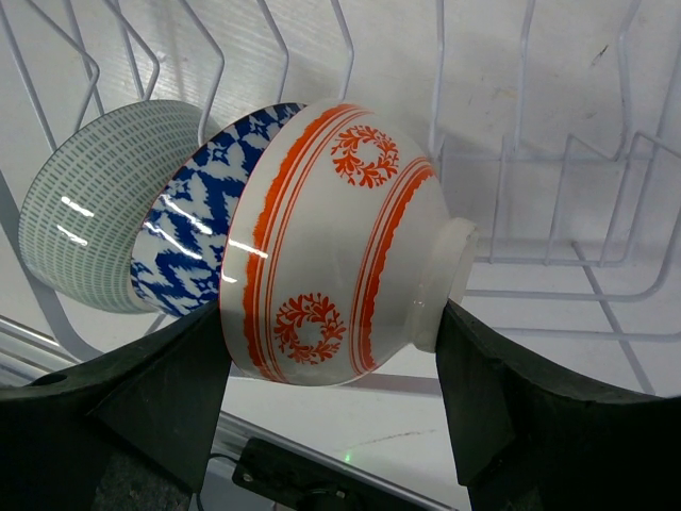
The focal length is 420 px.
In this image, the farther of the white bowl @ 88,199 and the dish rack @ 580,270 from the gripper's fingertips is the dish rack.
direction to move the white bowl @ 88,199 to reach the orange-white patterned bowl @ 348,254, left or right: right
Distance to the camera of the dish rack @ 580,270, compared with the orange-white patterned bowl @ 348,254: farther.
